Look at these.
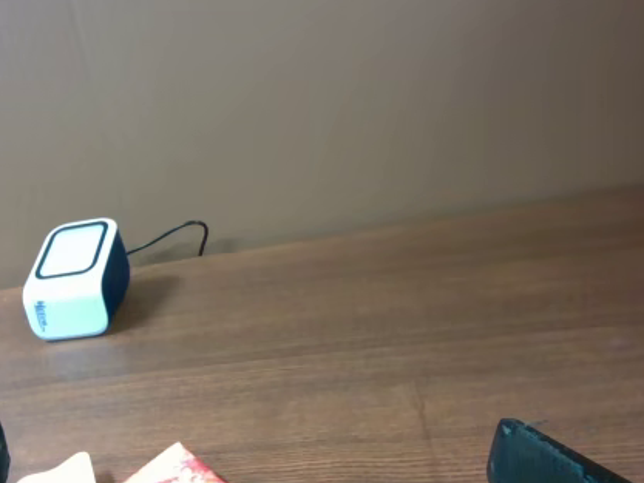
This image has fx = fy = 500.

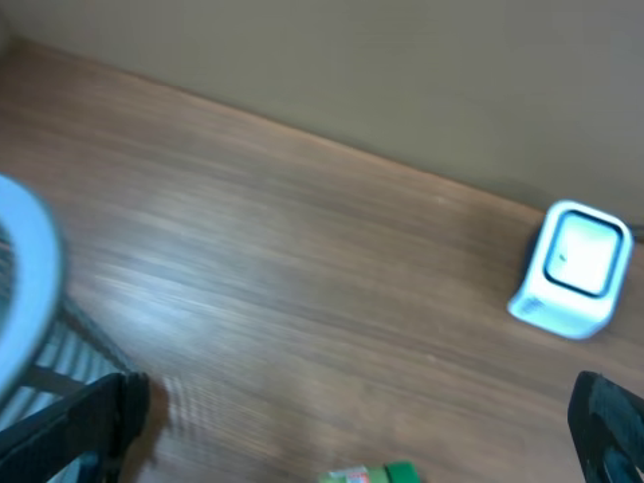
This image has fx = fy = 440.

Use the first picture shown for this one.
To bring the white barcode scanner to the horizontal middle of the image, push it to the right.
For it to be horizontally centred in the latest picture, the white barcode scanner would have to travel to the left.
